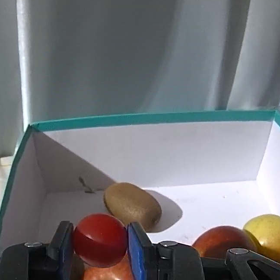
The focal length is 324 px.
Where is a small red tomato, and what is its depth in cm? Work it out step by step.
Pixel: (99, 240)
Edge pixels: (100, 213), (100, 267)
Apparent size = 267 - 213 = 54 px
Physical size: about 2.5 cm
Depth = focal length * physical size / apparent size = 324 * 2.5 / 54 = 15.0 cm
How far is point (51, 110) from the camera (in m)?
0.44
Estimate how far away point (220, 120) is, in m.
0.34
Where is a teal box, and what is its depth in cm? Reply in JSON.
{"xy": [153, 118], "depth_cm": 34.0}
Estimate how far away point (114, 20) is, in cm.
39.4
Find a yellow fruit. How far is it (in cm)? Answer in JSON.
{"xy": [275, 239], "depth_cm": 26.3}
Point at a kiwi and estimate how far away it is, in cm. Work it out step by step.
Pixel: (132, 205)
Edge pixels: (107, 187), (156, 224)
Apparent size = sqrt((156 - 107)^2 + (224 - 187)^2) = 61 px
Physical size: about 6.9 cm
Depth = focal length * physical size / apparent size = 324 * 6.9 / 61 = 36.6 cm
